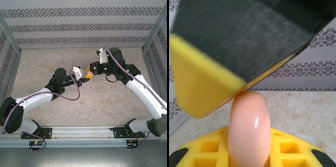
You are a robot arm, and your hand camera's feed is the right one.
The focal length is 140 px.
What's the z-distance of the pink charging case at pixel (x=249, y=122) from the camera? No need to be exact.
0.06 meters or so.
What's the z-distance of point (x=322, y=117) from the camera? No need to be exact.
0.46 meters or so.
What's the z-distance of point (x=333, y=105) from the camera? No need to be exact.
0.49 meters or so.
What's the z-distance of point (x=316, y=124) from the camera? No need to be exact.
0.44 meters or so.
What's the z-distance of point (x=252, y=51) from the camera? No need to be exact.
0.05 meters or so.
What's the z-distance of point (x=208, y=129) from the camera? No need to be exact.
0.52 meters or so.
